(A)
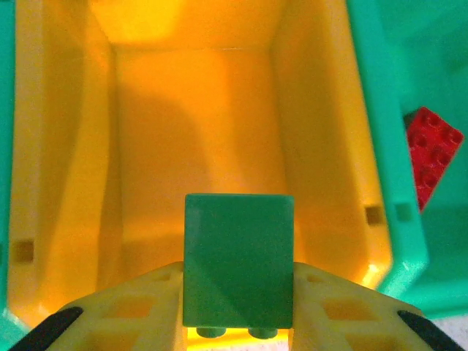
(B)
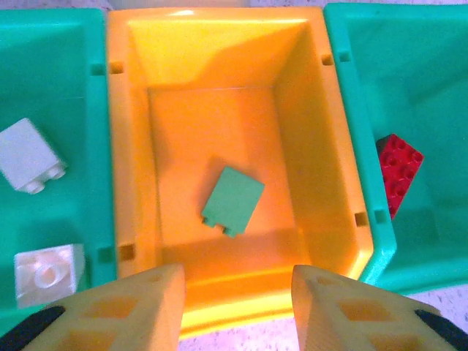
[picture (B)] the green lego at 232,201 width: 32mm
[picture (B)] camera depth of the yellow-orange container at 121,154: 132mm
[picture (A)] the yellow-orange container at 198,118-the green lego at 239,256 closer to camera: the green lego
